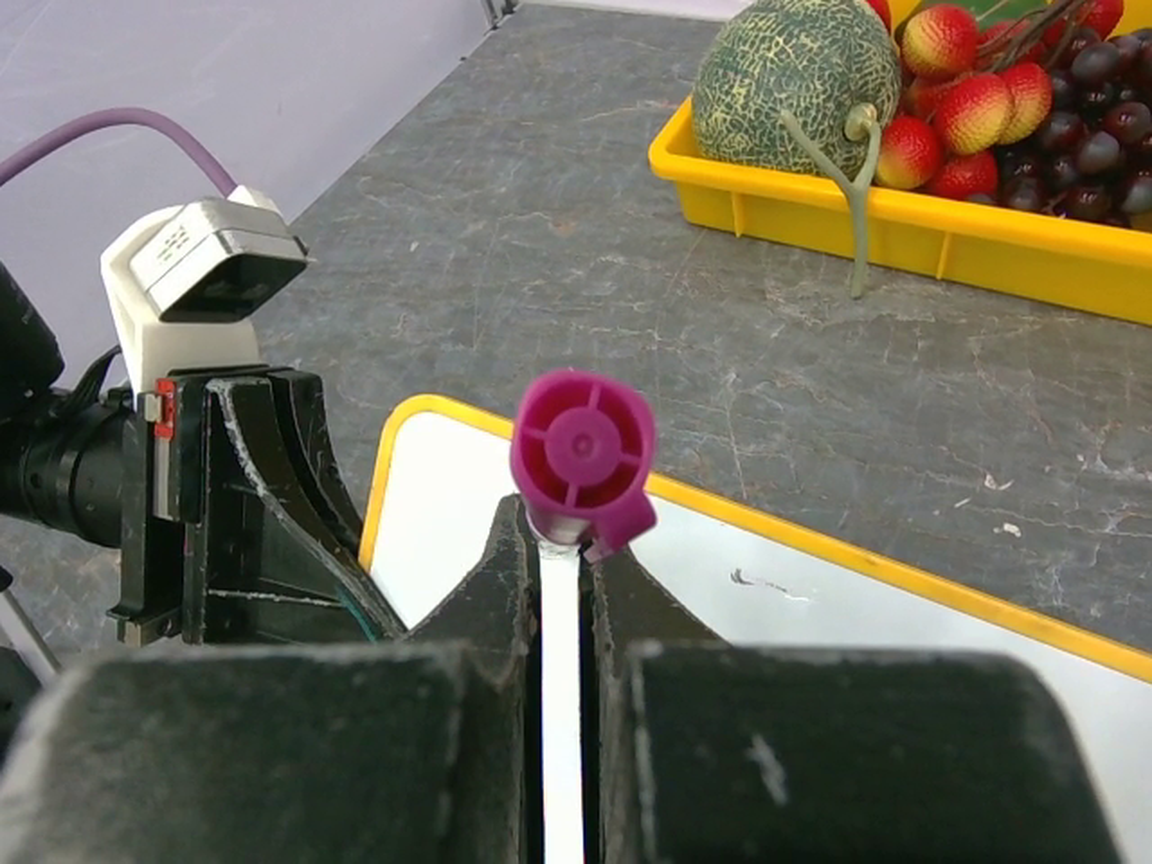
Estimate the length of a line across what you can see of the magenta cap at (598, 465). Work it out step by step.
Actual size ≈ 1.3 cm
Endpoints: (512, 465), (650, 465)
Size in the image = 650 - 512 = 138 px
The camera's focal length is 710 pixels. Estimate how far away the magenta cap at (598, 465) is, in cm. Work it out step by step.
Distance = focal length · actual size / size in the image = 710 · 1.3 / 138 = 6.7 cm
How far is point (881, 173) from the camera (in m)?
0.40
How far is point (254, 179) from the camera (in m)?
0.66
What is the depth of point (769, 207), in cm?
42.4
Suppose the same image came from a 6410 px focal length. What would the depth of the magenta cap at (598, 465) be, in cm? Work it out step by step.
Distance = focal length · actual size / size in the image = 6410 · 1.3 / 138 = 60.4 cm
